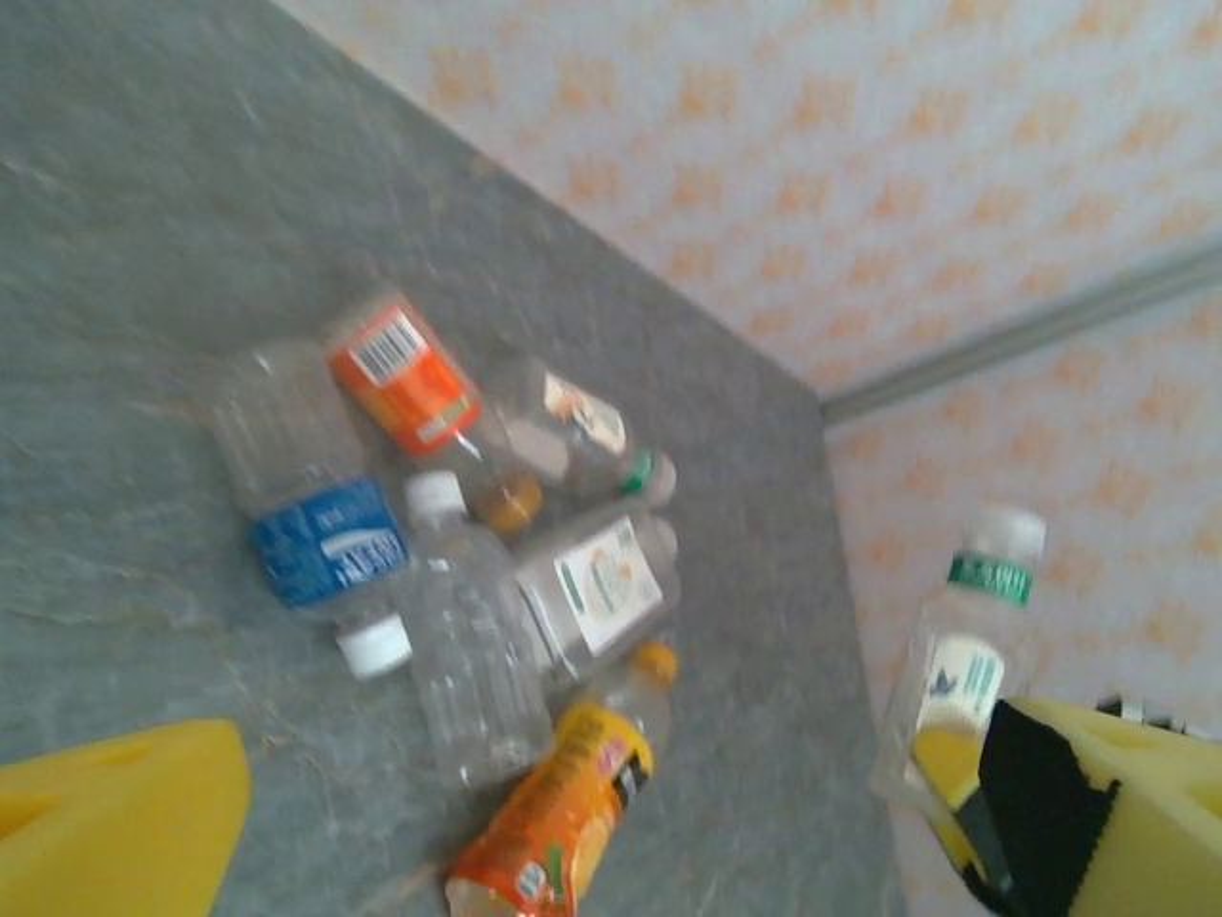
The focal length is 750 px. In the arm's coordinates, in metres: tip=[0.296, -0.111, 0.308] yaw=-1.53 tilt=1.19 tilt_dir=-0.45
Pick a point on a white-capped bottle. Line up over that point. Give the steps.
White-capped bottle: pixel (569, 438)
Where the gripper would land: left of the picture
Gap right in the picture: about 0.227 m
Gap up in the picture: about 0.238 m
Picture right, in the arm's axes = (cos(yaw), sin(yaw)) = (cos(-1.53), sin(-1.53)) = (0.041, -0.999)
Picture up, in the arm's axes = (-sin(yaw), cos(yaw)) = (0.999, 0.041)
Move = gap right * picture right + gap up * picture up = 0.227 * (0.041, -0.999) + 0.238 * (0.999, 0.041) = (0.247, -0.217) m
Goal = tip + move = (0.296, -0.111) + (0.247, -0.217) = (0.543, -0.328) m
Distance to move = sqrt(0.247^2 + (-0.217)^2) = 0.329 m
Lined up before the move (within 0.02 m)? 0.329 >= 0.02, so no
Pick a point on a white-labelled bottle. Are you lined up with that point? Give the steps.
White-labelled bottle: pixel (969, 658)
Where the gripper would land: left of the picture
Gap right in the picture: about 0.321 m
Gap up in the picture: about 0.079 m
Picture right, in the arm's axes = (cos(yaw), sin(yaw)) = (cos(-1.53), sin(-1.53)) = (0.041, -0.999)
Picture up, in the arm's axes = (-sin(yaw), cos(yaw)) = (0.999, 0.041)
Move = gap right * picture right + gap up * picture up = 0.321 * (0.041, -0.999) + 0.079 * (0.999, 0.041) = (0.092, -0.317) m
Goal = tip + move = (0.296, -0.111) + (0.092, -0.317) = (0.388, -0.428) m
Distance to move = sqrt(0.092^2 + (-0.317)^2) = 0.330 m
Lined up (within 0.02 m)? 0.330 >= 0.02, so no
